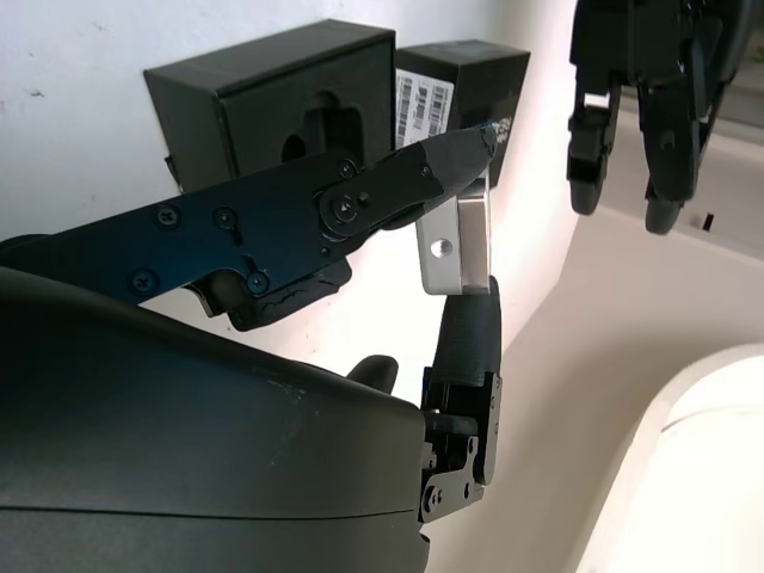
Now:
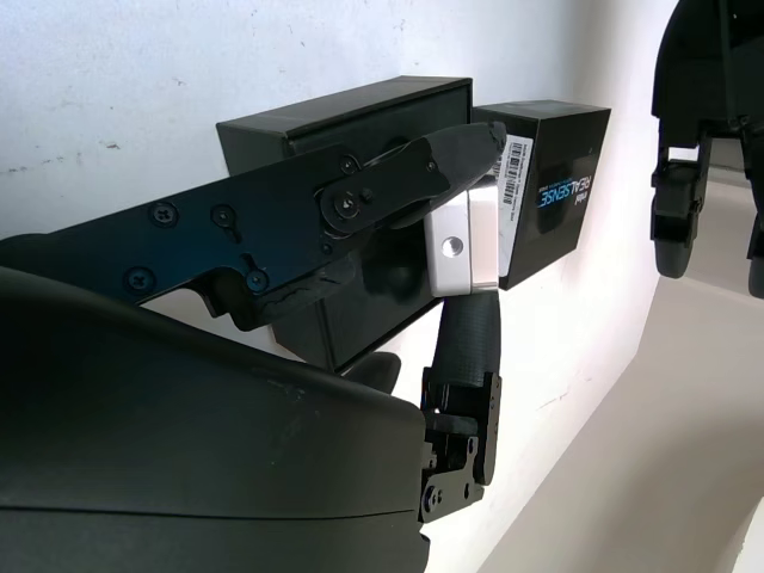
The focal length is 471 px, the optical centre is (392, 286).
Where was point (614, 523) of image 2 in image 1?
[531, 429]
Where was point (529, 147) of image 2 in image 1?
[450, 91]
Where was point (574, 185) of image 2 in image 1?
[494, 127]
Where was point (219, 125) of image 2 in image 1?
[146, 73]
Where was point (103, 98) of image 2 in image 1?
[20, 45]
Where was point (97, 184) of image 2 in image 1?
[24, 134]
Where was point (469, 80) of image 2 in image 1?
[393, 33]
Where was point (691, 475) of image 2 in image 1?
[598, 385]
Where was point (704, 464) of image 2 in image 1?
[609, 375]
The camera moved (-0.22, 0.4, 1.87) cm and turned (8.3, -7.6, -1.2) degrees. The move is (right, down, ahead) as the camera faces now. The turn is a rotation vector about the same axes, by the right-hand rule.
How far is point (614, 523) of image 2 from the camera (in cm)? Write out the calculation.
Same point in image 1: (531, 429)
Lens distortion: small
With the camera's turn undone = (531, 429) rotated by (-8.3, 7.6, 1.2) degrees = (609, 521)
Parallax in x = 609 - 614 = -5 px, too small to triangulate
Estimated depth ~ 83.8 cm
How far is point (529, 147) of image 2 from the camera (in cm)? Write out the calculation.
Same point in image 1: (450, 91)
Lens distortion: small
With the camera's turn undone = (450, 91) rotated by (-8.3, 7.6, 1.2) degrees = (514, 165)
Parallax in y = 165 - 147 = 18 px
Pixels from centre = 165 - 286 = -121 px
Depth = (focal length * move down - pixels from centre * move ahead) / parallax = (471 * 0.4 - (-121) * 1.87) / 18 = (188.4 - (-226.27)) / 18 = 414.67 / 18 = 23.0 cm
